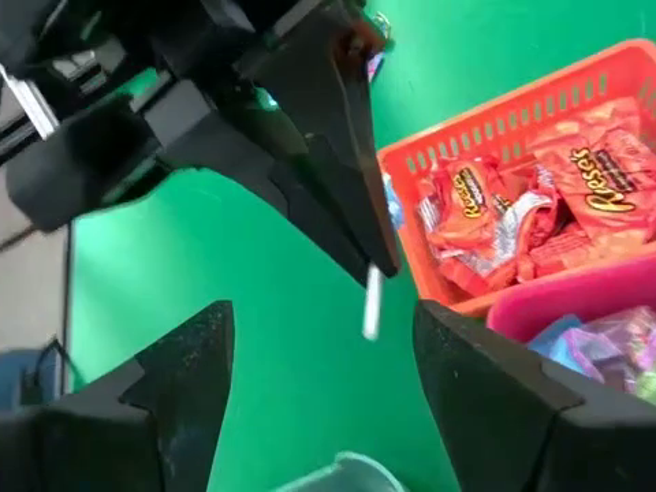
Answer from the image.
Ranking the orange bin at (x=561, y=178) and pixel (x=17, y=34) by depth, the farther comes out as the orange bin at (x=561, y=178).
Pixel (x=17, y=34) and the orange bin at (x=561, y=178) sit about ten inches from each other.
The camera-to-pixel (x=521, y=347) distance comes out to three inches.
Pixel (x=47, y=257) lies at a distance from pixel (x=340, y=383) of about seventy-two inches.
